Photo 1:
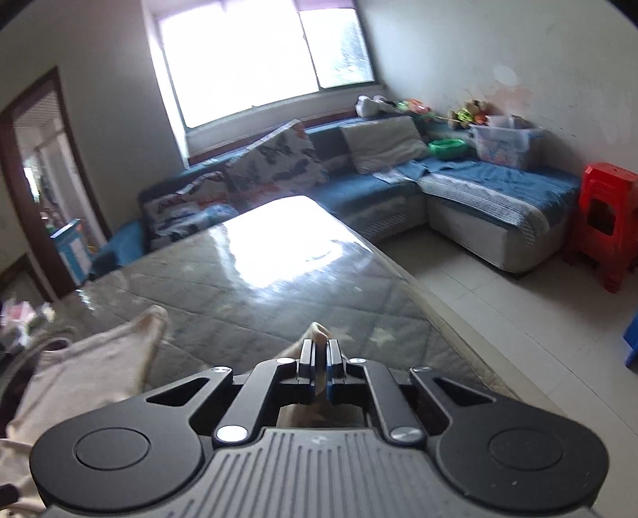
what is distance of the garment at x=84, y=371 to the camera roughly 0.27 m
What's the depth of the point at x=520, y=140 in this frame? roughly 1.26 m
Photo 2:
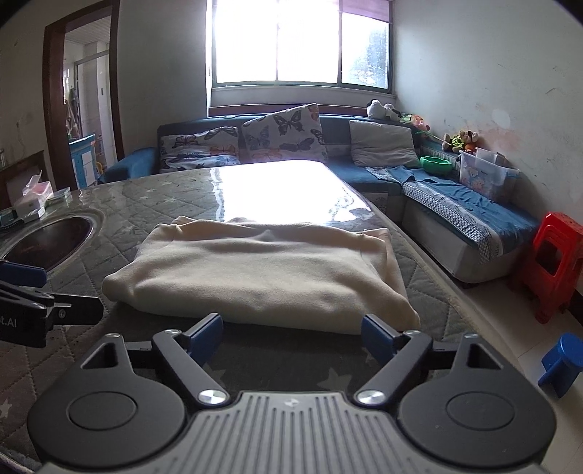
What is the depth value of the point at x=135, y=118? roughly 1.77 m
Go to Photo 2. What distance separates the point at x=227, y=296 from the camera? roughly 0.21 m
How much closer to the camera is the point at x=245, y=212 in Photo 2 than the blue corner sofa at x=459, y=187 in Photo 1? 0.93 m
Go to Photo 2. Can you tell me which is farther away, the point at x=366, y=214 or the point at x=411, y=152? the point at x=411, y=152
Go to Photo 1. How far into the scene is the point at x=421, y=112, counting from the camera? roughly 2.10 m
